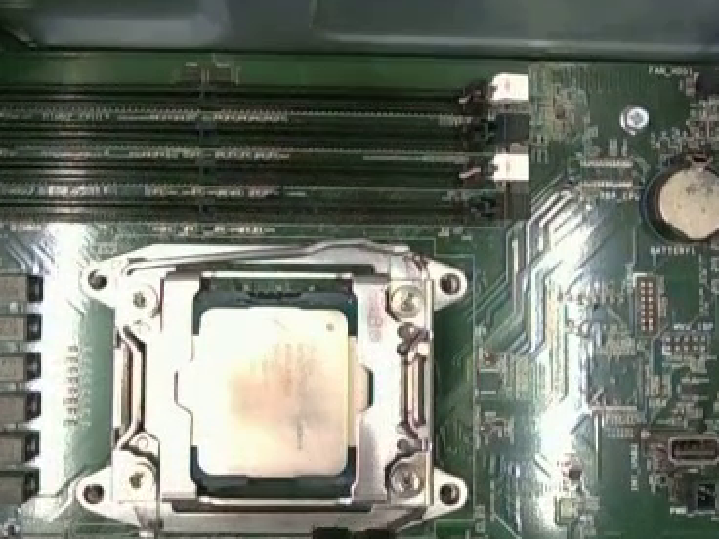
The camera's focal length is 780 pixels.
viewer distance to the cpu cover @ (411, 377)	0.204 m.
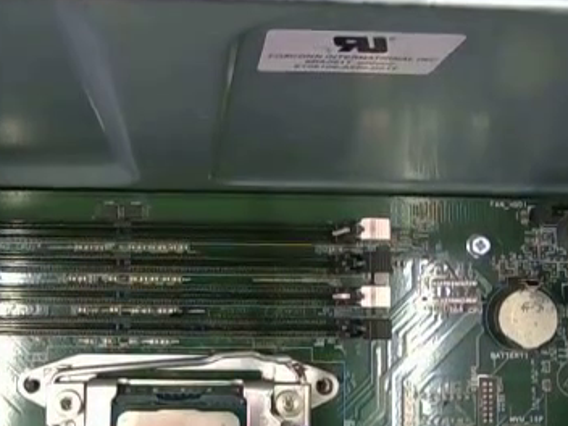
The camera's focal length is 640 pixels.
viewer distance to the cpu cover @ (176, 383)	0.195 m.
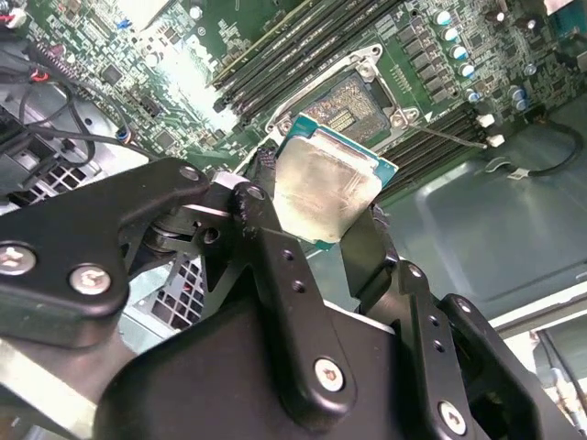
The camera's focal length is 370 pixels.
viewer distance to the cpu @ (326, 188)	0.145 m.
